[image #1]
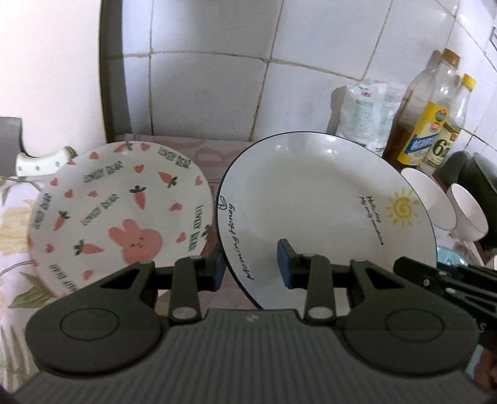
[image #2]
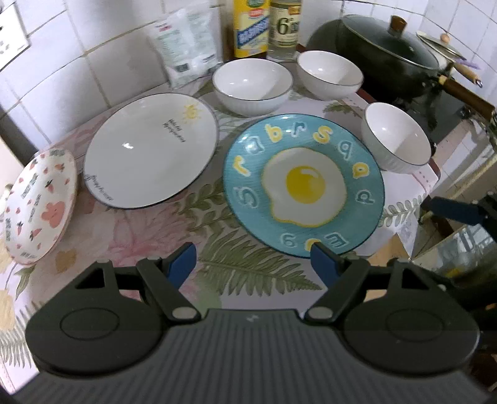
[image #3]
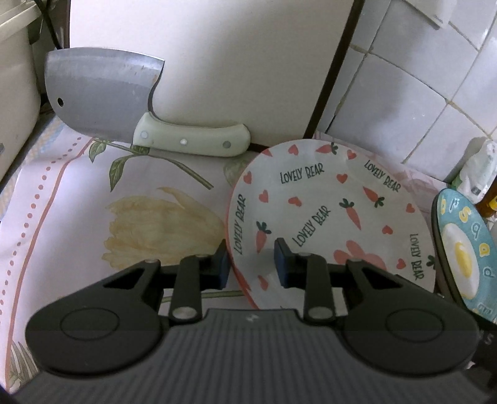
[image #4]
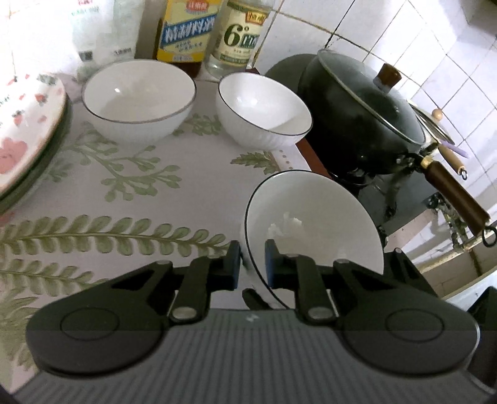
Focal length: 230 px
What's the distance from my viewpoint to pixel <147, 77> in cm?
Roughly 22.2 centimeters from the viewpoint.
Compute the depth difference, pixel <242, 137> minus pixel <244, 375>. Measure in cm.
Around 20.0 centimeters, I think.
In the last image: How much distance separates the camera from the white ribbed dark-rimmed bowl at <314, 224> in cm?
I'd say 19.7 centimeters.
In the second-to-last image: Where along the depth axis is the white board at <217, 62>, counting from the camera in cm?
Close to 17.3 centimeters.
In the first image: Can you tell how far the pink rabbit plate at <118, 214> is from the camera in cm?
It's about 21.0 centimeters away.
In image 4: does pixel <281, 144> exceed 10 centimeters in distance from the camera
yes
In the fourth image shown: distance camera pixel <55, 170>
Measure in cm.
It's 16.9 centimeters away.
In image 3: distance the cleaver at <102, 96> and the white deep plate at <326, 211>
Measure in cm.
Estimated: 23.5 centimeters.
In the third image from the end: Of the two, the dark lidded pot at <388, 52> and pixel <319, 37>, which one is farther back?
pixel <319, 37>
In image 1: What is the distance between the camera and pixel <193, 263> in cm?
It's 9.5 centimeters away.
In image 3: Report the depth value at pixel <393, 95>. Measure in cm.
Somewhere near 22.7 centimeters.
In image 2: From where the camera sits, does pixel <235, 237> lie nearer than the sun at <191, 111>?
yes
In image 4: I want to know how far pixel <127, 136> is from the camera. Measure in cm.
Depth: 17.6 centimeters.
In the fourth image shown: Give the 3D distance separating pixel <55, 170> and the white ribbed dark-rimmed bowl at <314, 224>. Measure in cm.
approx 25.5 centimeters
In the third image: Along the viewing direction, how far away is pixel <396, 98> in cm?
Roughly 22.8 centimeters from the viewpoint.
